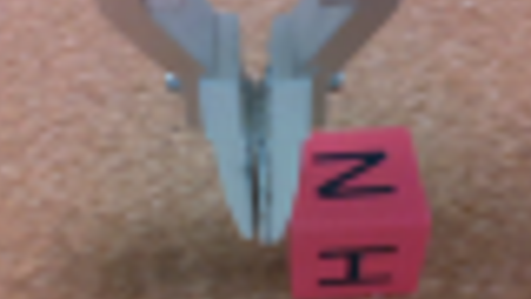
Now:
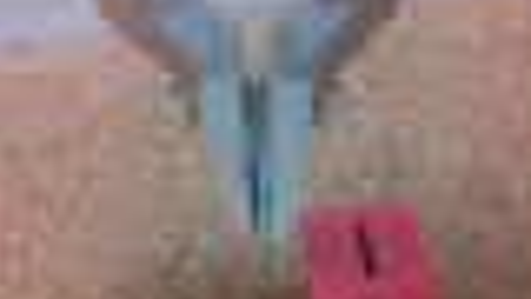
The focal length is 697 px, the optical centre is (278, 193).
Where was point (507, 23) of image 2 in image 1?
out of view
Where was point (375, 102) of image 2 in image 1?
out of view
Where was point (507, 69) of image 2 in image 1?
out of view
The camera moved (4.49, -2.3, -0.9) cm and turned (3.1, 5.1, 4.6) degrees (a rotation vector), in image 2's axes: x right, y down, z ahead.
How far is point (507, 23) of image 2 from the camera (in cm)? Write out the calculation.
Match in image 1: out of view, so can't triangulate
Depth by eye ≈ 32.0 cm
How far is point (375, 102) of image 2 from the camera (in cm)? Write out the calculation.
Match in image 1: out of view, so can't triangulate
Depth by eye ≈ 29.1 cm
